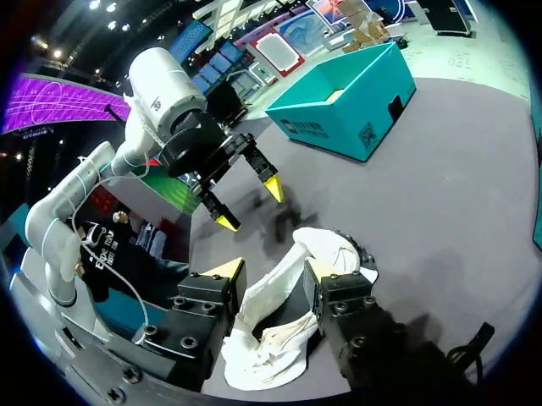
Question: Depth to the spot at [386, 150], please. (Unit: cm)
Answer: 29

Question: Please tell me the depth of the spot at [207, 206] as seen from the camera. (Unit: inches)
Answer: 11

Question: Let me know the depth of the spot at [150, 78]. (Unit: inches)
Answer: 7

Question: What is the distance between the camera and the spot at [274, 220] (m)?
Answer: 0.41

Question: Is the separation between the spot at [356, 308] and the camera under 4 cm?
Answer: no

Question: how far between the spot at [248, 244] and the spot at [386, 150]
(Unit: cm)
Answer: 37

